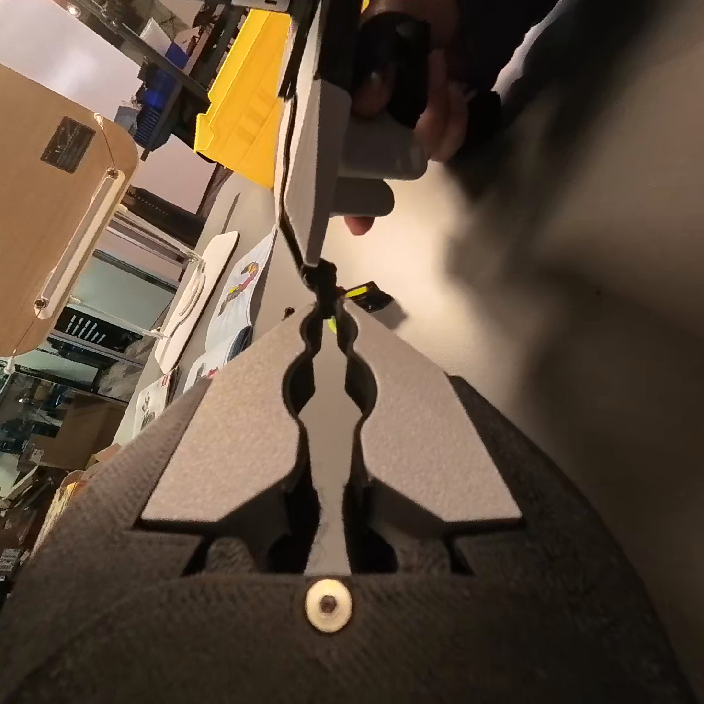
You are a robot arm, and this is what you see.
what is distance of the spot at (x=135, y=82) to the camera
Answer:
Its depth is about 4414 mm.
ok so the spot at (x=663, y=308) and the spot at (x=201, y=67), which one is further away from the camera in this shot
Answer:
That would be the spot at (x=201, y=67).
Give me the depth of the spot at (x=569, y=143).
Answer:
The depth is 174 mm.
